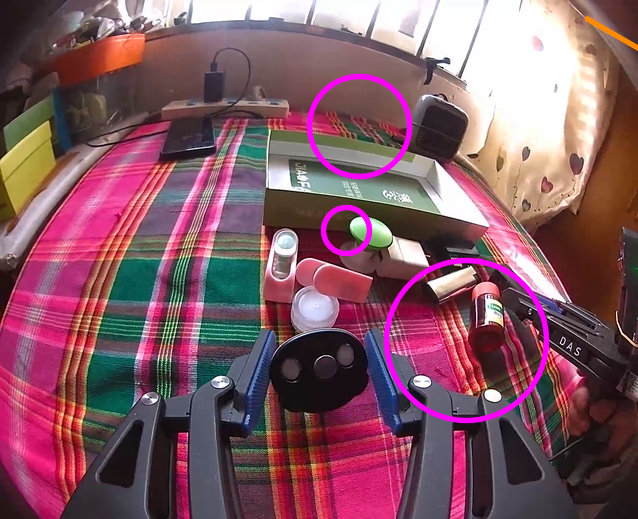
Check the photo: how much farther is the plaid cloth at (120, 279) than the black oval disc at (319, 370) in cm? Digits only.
3.6
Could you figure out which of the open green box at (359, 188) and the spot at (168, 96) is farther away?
spot at (168, 96)
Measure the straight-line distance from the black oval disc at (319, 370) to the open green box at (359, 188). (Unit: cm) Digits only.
21.9
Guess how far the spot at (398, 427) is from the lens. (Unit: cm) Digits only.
6.0
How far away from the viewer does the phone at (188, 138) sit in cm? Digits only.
26.7
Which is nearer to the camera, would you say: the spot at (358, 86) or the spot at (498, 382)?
spot at (498, 382)
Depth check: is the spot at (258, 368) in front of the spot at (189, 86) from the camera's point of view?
yes
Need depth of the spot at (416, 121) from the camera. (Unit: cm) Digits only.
38.4
